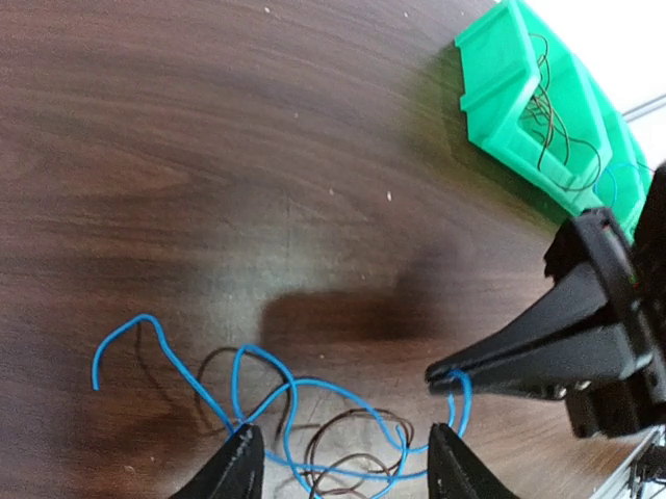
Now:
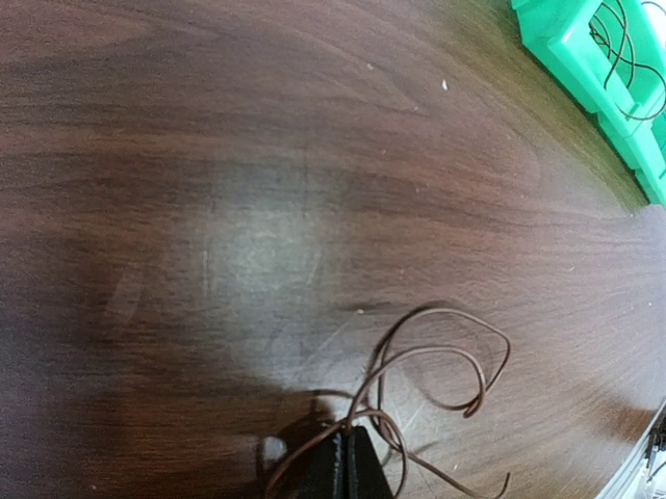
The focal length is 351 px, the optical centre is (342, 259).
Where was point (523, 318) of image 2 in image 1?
hidden
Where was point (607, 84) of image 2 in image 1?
[540, 166]
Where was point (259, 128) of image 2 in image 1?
[259, 245]
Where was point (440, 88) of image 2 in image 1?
[385, 199]
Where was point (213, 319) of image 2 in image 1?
[233, 359]
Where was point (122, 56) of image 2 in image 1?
[172, 197]
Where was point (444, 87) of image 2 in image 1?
[389, 198]
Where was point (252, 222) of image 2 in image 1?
[255, 304]
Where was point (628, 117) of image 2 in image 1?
[566, 190]
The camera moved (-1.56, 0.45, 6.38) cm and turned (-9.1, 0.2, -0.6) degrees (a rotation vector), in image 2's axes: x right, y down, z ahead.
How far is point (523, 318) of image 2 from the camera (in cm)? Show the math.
In image 1: hidden, so can't triangulate
Depth by eye ≈ 14.6 cm
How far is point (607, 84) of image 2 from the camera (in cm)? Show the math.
In image 1: (540, 166)
Lens distortion: too large to triangulate
Depth by eye ≈ 16.5 cm
